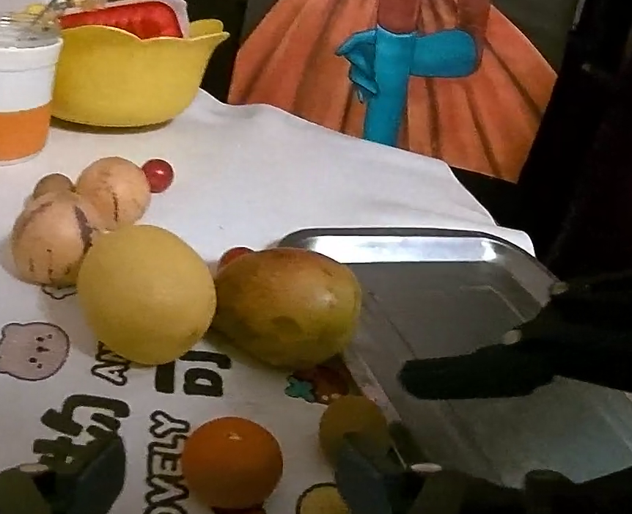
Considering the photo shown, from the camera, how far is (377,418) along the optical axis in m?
0.195

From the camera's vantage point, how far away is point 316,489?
184 mm

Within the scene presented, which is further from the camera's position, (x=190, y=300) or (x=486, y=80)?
(x=486, y=80)

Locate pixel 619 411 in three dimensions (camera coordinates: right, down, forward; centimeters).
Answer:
(18.0, 8.3, 27.2)

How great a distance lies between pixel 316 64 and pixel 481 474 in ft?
2.500

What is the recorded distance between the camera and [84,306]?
19.5cm

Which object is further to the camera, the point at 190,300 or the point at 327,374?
the point at 327,374

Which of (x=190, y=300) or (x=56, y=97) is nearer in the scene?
(x=190, y=300)

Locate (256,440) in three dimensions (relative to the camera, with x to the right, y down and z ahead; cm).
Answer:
(-1.8, 5.8, 16.6)

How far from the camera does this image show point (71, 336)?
0.217 meters

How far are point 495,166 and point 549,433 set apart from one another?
85.0 cm

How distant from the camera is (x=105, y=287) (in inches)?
7.54

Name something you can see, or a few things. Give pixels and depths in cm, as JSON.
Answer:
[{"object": "small orange", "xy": [232, 462], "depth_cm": 15.9}]

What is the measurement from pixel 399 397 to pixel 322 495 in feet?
0.239

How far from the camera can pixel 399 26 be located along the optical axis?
84.4 cm

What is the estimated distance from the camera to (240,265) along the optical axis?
231 mm

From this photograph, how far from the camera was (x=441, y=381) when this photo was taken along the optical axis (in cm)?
18.5

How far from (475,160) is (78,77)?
2.572 feet
